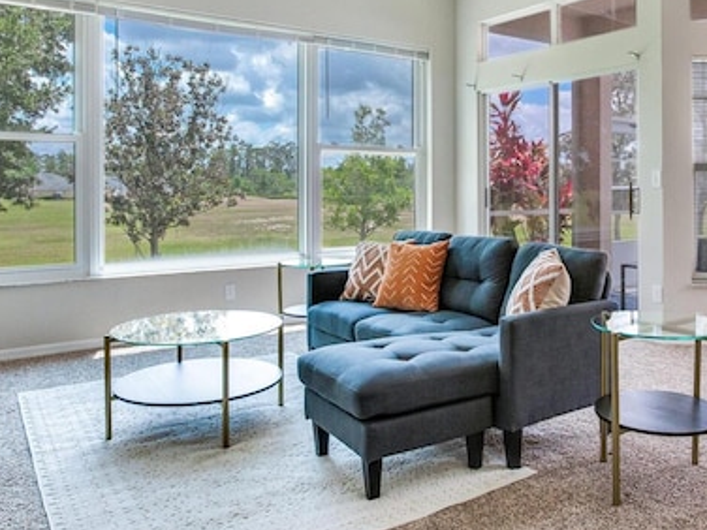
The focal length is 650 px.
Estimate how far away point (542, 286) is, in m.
2.912
